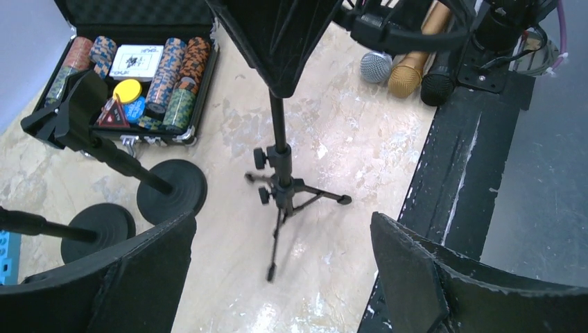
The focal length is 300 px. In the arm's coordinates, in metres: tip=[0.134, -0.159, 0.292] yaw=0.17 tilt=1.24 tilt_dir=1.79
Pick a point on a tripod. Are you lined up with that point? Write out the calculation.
Tripod: at (286, 185)
Where the gripper would land, going straight down: (316, 266)
Gap right in the picture ≈ -0.025 m
Gap up in the picture ≈ 0.077 m
Picture right, in the arm's axes = (cos(yaw), sin(yaw)) = (cos(0.17), sin(0.17)) = (0.986, 0.169)
Picture up, in the arm's axes = (-sin(yaw), cos(yaw)) = (-0.169, 0.986)
Move = gap right × picture right + gap up × picture up = -0.025 × (0.986, 0.169) + 0.077 × (-0.169, 0.986) = (-0.038, 0.072) m
Target = tip + move = (0.134, -0.159) + (-0.038, 0.072) = (0.096, -0.087) m
Distance to move = √((-0.038)² + 0.072²) = 0.081 m
Lined up (within 0.02 m)? 0.081 ≥ 0.02, so no
